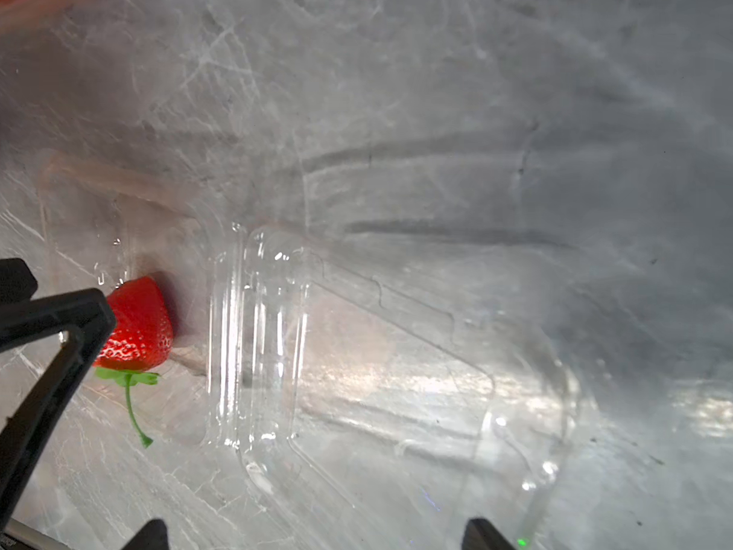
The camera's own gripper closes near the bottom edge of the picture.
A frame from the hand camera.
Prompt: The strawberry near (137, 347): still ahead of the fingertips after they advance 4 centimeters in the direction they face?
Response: Yes.

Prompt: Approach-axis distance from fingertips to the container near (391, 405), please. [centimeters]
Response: Roughly 6.1 centimeters.

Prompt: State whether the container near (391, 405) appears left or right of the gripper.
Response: Right.

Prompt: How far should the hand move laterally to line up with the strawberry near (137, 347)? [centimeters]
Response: Left by 8.2 centimeters.

